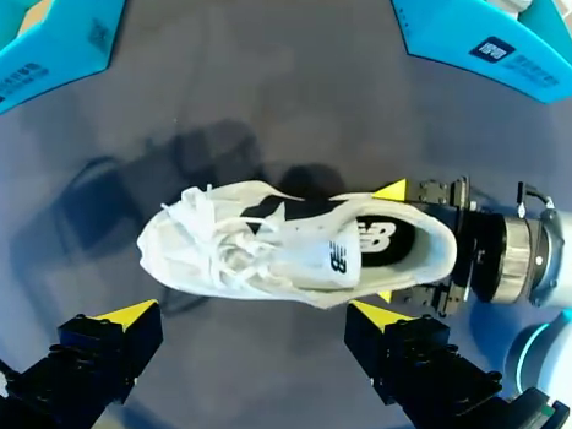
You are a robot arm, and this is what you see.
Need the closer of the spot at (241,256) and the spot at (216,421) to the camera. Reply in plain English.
Of the spot at (241,256) and the spot at (216,421), the shallower in depth is the spot at (241,256).
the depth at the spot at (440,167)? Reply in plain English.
From where the picture was taken, the spot at (440,167) is about 10.9 in away.
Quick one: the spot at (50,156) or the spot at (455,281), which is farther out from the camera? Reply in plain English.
Between the spot at (455,281) and the spot at (50,156), the more distant from the lens is the spot at (50,156).
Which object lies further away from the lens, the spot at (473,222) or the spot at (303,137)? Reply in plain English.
Of the spot at (473,222) and the spot at (303,137), the one with the larger depth is the spot at (303,137).
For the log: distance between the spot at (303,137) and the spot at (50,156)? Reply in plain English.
Taking depth into account, the spot at (303,137) and the spot at (50,156) are 14.5 in apart.
